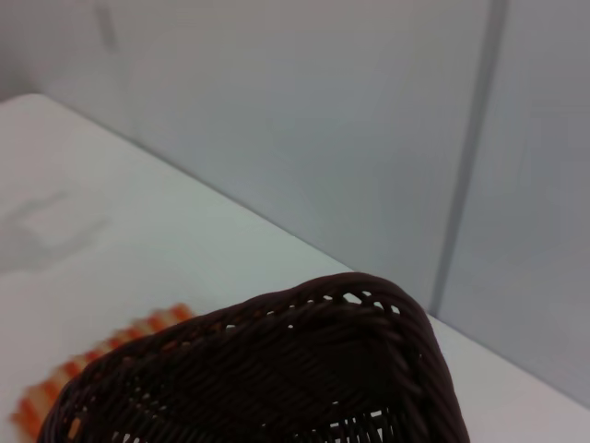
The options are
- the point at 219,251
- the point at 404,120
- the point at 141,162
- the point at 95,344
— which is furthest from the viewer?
the point at 141,162

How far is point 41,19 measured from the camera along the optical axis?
0.649 m

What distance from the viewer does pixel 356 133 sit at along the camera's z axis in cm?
42.3

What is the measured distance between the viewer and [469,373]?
448 mm

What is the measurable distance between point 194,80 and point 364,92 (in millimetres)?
196

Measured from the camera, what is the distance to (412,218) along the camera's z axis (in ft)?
1.420

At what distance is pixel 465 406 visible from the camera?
0.426m

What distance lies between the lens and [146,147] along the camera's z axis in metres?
0.659

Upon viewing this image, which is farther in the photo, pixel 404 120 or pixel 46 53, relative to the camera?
pixel 46 53

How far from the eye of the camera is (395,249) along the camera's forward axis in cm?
46.5

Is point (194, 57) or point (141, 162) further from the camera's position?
point (141, 162)

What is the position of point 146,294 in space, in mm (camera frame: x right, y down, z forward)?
(-138, 64, 498)

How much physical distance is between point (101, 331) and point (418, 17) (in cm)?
34.3

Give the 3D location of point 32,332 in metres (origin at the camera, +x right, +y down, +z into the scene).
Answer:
(-0.220, 0.090, 0.462)

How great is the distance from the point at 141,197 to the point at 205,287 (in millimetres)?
154

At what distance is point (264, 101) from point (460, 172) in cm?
18.0

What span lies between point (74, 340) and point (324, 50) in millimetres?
303

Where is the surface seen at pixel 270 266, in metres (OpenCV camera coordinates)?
(-0.029, 0.041, 0.528)

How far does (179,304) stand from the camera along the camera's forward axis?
490mm

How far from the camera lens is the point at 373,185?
0.441 meters

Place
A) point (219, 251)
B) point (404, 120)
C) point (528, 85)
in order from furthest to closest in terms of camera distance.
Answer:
1. point (219, 251)
2. point (404, 120)
3. point (528, 85)

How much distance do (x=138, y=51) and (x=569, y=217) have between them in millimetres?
420

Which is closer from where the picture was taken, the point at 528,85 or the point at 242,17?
the point at 528,85
